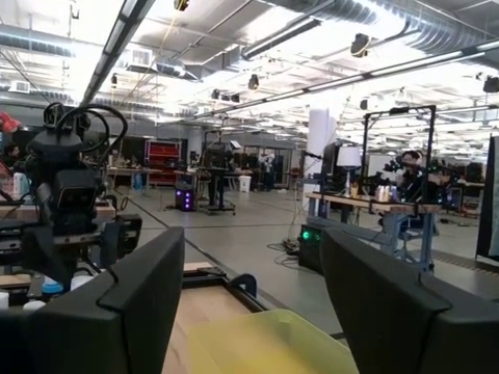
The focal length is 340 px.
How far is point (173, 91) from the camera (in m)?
5.967
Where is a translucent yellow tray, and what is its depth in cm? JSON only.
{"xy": [269, 342], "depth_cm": 54.8}
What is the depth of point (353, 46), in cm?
416.6
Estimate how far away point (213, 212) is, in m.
6.263
